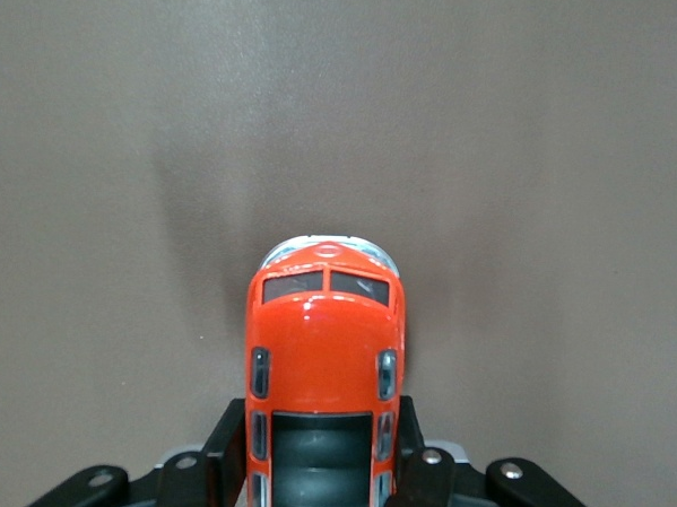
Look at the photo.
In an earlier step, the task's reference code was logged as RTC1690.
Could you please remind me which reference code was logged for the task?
The logged reference code was RTC1690.
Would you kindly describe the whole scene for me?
A shiny orange toy vehicle with a dark opening in its roof sits between two black gripper jaws at the bottom of the view. Behind it is a grey-brown surface with soft shadows and a faint patch of reflected light.
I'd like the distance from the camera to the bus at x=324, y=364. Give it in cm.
11.9
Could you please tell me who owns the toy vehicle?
I'm sorry, but I can't tell who owns it from the photo.
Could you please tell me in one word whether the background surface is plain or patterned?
Plain
